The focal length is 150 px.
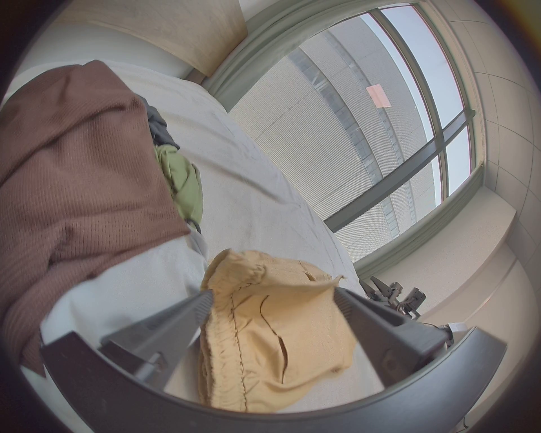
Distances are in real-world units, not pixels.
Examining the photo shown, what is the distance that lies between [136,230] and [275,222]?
33.8 cm

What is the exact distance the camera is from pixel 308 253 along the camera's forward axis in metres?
0.460

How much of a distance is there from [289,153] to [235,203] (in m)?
0.969

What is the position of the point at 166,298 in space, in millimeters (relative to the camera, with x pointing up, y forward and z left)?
(-52, 74, 66)

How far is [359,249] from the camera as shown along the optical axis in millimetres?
1569

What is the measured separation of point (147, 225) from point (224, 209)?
0.166m

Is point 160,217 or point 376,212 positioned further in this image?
point 376,212

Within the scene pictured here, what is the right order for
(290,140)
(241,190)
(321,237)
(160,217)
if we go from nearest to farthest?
1. (160,217)
2. (241,190)
3. (321,237)
4. (290,140)

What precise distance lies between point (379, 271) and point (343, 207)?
112.6 cm

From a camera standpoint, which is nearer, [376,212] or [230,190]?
[230,190]

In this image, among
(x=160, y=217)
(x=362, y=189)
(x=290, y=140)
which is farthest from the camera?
(x=362, y=189)

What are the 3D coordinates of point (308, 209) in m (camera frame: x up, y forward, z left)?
(0.053, 0.958, -0.259)

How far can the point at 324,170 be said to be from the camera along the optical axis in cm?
118.5

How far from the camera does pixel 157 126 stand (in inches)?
5.14

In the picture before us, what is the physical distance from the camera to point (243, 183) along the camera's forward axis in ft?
1.224

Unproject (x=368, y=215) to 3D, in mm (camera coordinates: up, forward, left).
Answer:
(15, 1341, -1030)

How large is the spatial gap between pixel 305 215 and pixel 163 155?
2.344 feet

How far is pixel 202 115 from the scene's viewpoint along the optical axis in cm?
42.4

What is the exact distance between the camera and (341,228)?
136.5 cm

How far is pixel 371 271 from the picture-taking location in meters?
1.602

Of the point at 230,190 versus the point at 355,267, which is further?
the point at 355,267

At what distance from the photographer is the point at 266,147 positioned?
3.504 feet

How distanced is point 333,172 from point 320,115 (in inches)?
19.37
